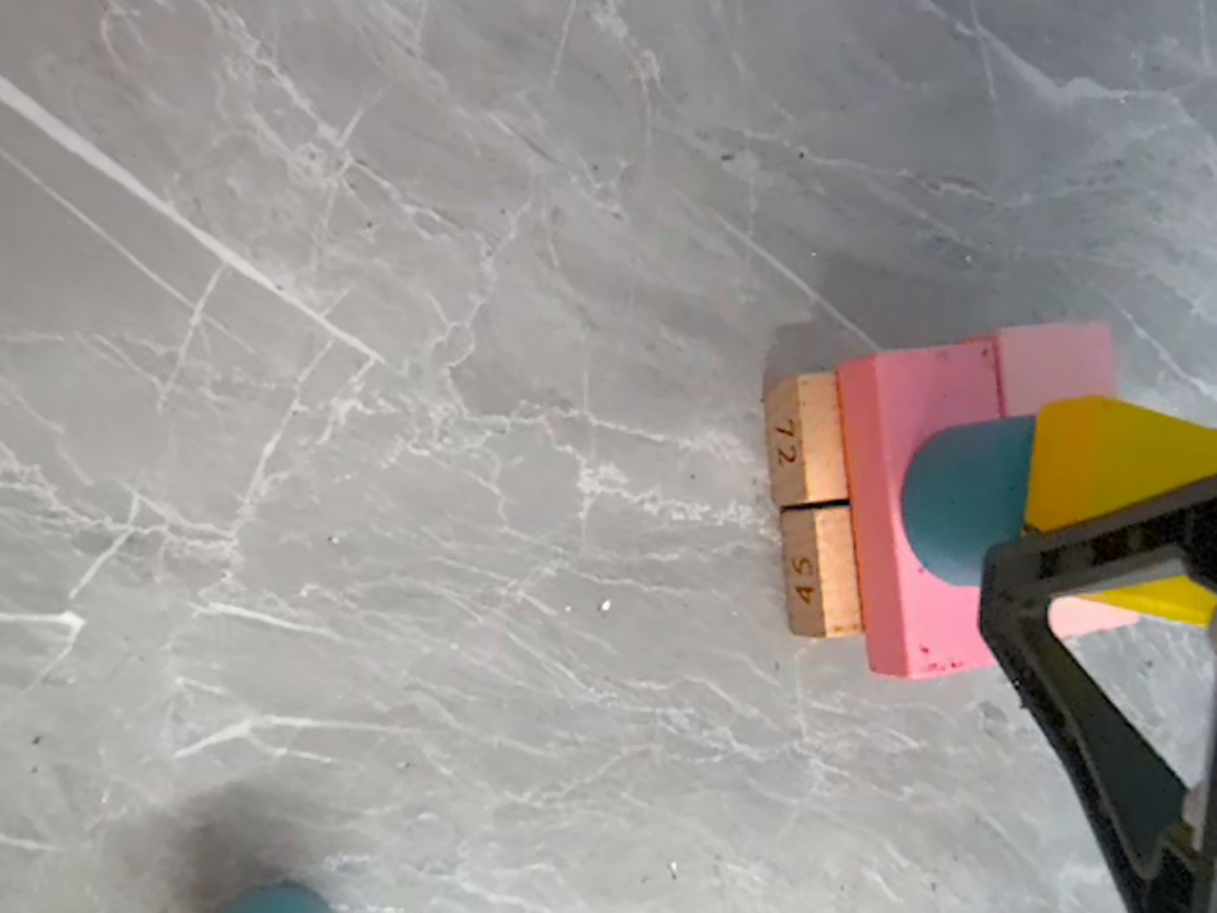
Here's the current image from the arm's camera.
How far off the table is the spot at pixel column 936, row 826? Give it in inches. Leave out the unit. 0.0
